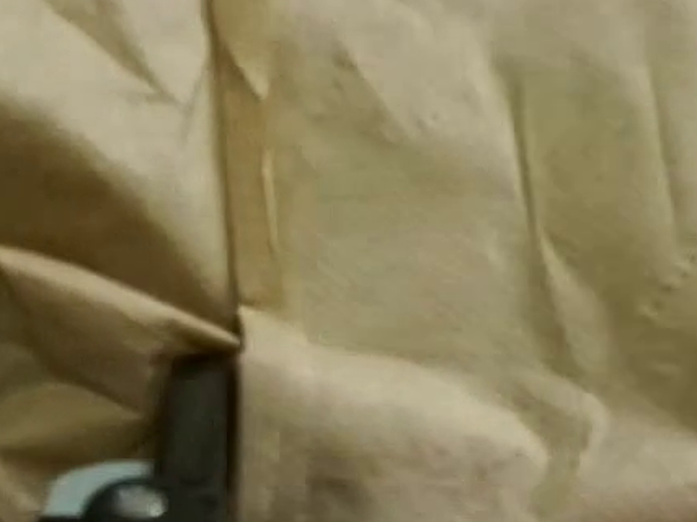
1. Let me know whether the surface at (452,371) is farther from the camera than 2.4 inches. True or false?
True.
2. how far away is the surface at (168,377) from the camera in this shot
Tell me briefly.
The surface at (168,377) appears at a camera distance of 6 inches.
3. How far does the surface at (56,245) lie from the point of view of this shot? Tell me briefly.
The surface at (56,245) has a depth from the camera of 6 inches.
4. What's the camera depth reading for the surface at (364,490)? Tell me briefly.
The camera sees the surface at (364,490) at a depth of 6 inches.
5. Please report the distance between the lens and the surface at (13,421). Tell me briefly.
The distance between the lens and the surface at (13,421) is 6 inches.
6. Please estimate how far the surface at (56,245) lies from the surface at (13,421). Tell me briefly.
The estimated distance from the surface at (13,421) to the surface at (56,245) is 1 inch.
7. depth from camera for the surface at (379,486)
Tell me briefly.
Looking through the camera, the surface at (379,486) is about 6 inches away.
